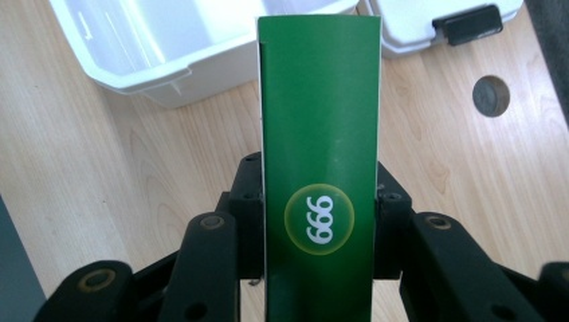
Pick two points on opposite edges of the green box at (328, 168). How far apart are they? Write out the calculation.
Real size ≈ 2.8 cm
Edges: (263, 168), (375, 168)
Size in pixels = 375 - 263 = 112 px
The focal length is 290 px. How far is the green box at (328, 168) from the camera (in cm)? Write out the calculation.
Distance from the camera = focal length * real size / size in pixels = 290 * 2.8 / 112 = 7.2 cm
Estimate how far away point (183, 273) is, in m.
0.06
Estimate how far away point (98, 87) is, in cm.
27.8
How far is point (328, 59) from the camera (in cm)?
6.8
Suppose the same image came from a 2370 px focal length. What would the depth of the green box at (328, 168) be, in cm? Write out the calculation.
Distance from the camera = focal length * real size / size in pixels = 2370 * 2.8 / 112 = 59.2 cm
